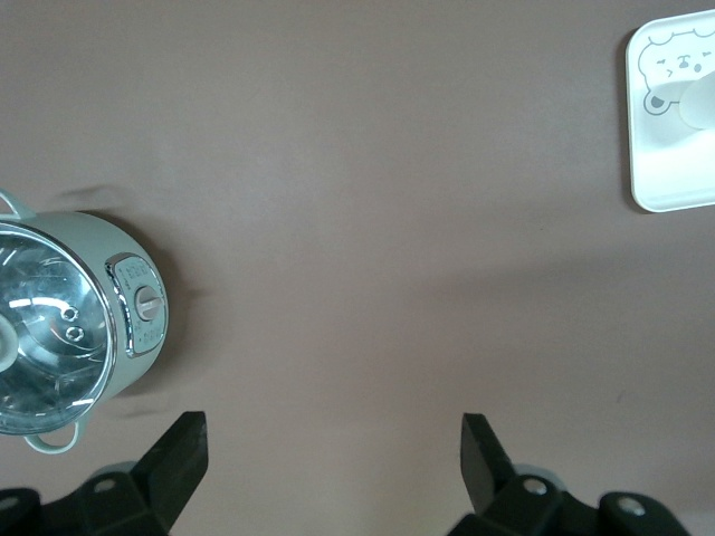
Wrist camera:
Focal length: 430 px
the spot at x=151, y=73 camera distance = 53.8 cm
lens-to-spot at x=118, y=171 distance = 56.2 cm
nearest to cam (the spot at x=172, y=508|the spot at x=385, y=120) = the spot at x=172, y=508
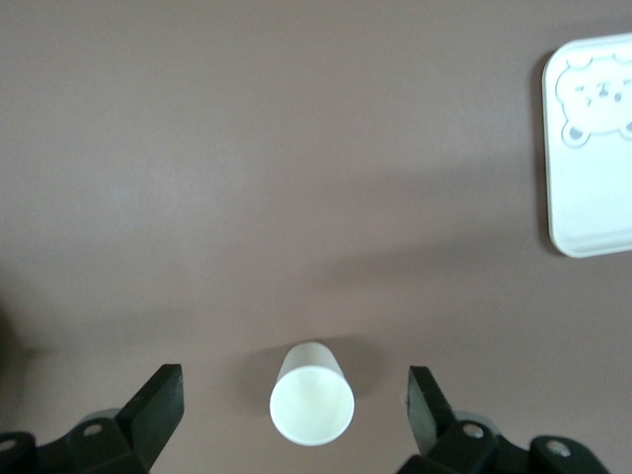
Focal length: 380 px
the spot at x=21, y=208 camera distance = 38.9 cm
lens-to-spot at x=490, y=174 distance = 40.7 cm
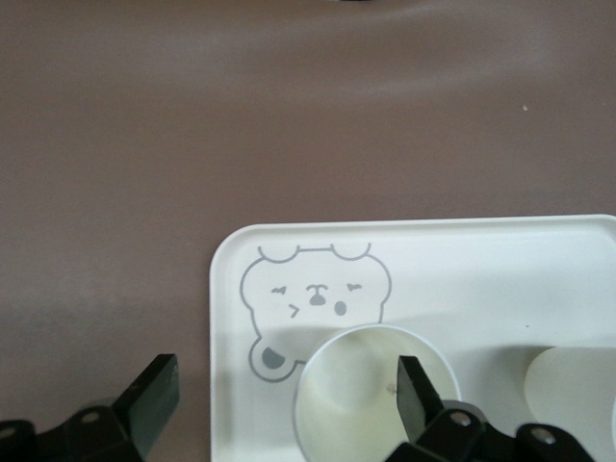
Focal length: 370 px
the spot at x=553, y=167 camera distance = 28.3 cm
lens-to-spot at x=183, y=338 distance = 24.8 cm
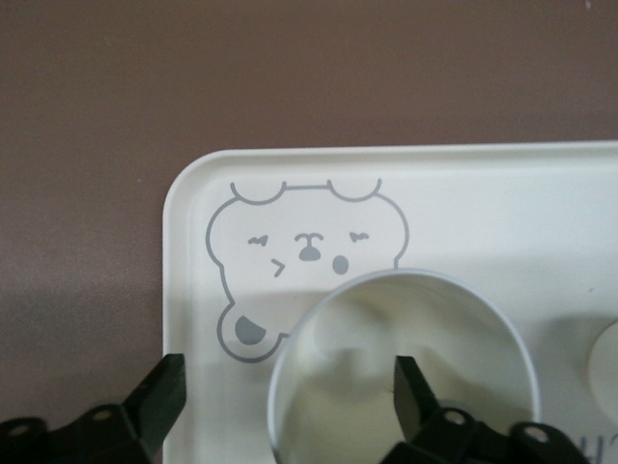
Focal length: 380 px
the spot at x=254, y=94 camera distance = 20.3 cm
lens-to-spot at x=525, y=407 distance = 15.4 cm
